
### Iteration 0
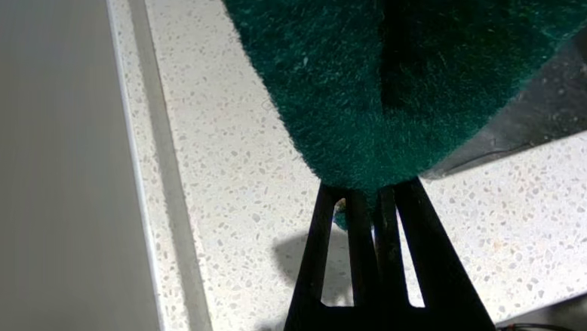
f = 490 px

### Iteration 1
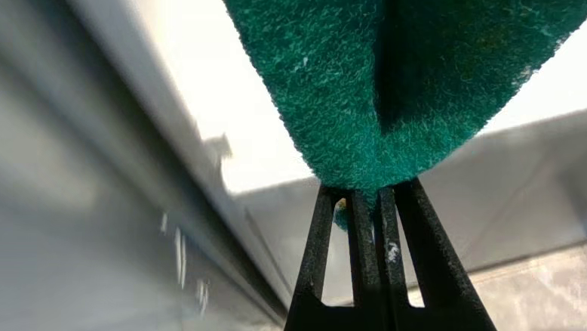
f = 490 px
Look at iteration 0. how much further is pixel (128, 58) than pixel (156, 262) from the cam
About 80 millimetres
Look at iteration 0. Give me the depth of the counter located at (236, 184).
About 348 millimetres
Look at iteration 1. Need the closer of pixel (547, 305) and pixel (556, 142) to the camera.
Pixel (556, 142)
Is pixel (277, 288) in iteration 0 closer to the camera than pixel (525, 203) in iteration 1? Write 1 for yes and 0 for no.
1
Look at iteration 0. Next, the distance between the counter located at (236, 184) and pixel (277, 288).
About 79 millimetres
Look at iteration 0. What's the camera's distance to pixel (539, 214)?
About 309 millimetres
